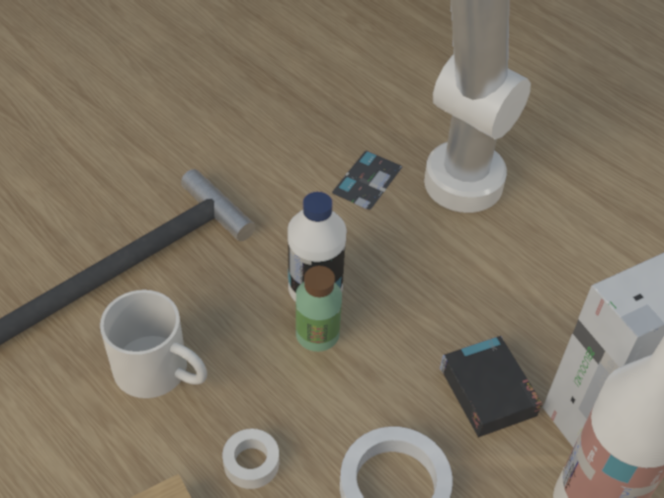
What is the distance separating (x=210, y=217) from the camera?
3.594ft

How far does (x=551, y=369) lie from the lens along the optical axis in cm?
99.4

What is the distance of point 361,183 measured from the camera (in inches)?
45.47

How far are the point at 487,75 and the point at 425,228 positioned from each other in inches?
8.43

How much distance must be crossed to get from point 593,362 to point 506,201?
338mm

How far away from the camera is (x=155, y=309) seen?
96.2cm

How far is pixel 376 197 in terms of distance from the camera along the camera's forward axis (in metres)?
1.141

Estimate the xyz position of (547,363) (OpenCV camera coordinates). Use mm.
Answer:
(227, 120, 999)

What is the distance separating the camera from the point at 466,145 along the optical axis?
3.515 ft

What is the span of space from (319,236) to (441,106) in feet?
0.721

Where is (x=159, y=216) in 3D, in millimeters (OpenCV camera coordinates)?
(-203, -38, 1112)

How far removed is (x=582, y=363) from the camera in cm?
86.4

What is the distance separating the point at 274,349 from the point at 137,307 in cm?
15.0

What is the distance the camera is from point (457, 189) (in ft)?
3.630

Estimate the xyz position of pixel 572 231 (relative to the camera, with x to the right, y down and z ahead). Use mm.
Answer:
(283, -20, 1116)

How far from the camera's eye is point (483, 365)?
0.962 metres

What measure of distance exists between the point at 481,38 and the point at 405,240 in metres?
0.272

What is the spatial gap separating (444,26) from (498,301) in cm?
48.9

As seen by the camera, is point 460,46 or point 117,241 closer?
point 460,46

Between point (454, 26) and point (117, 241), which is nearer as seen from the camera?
point (454, 26)

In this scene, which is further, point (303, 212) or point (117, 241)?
point (117, 241)
